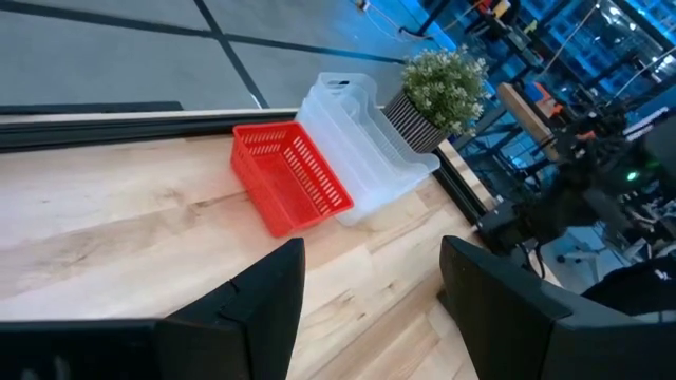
the spot at pixel column 492, row 347 depth value = 0.08 metres
d(the spot at pixel column 129, row 50, the spot at pixel column 355, row 278) = 1.82 metres
closer: the spot at pixel column 365, row 159 or the spot at pixel column 61, row 21 = The spot at pixel column 365, row 159
